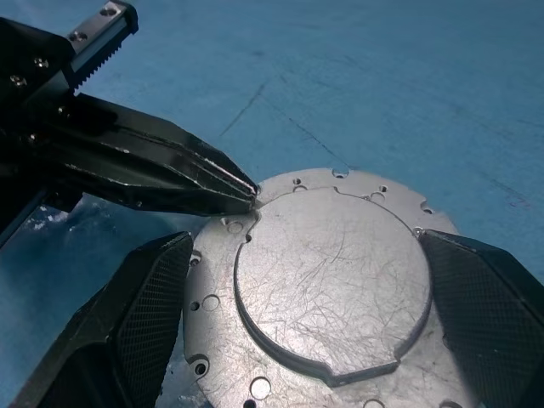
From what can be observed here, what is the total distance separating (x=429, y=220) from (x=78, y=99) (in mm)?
127

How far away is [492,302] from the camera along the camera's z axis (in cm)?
6.9

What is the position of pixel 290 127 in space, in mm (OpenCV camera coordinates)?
(14, -47, 203)

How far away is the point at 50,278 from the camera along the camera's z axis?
0.479 ft

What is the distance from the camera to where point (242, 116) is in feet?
0.69

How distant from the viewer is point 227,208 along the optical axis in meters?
0.12

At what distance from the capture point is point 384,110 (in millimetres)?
211

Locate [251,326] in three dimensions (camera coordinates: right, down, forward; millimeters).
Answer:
(-4, 32, 87)

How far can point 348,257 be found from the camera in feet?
0.31

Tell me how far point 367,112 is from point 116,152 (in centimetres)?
15.6

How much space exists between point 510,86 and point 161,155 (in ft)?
0.78

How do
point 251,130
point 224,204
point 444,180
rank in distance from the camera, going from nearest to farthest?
point 224,204, point 444,180, point 251,130

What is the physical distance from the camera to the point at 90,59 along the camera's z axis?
12.0cm

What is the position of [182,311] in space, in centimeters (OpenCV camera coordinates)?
(-2.4, 3.0, 9.3)

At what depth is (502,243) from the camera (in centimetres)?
14.8

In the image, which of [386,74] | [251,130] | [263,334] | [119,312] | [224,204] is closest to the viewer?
[119,312]

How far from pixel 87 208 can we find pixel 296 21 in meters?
0.24

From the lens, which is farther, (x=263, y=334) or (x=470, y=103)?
(x=470, y=103)

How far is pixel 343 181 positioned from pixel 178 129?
6.2 cm

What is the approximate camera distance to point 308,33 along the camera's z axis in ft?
0.91

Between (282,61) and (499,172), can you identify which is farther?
(282,61)

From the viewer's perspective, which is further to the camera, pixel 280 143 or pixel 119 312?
pixel 280 143

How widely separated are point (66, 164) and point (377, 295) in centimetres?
10.1
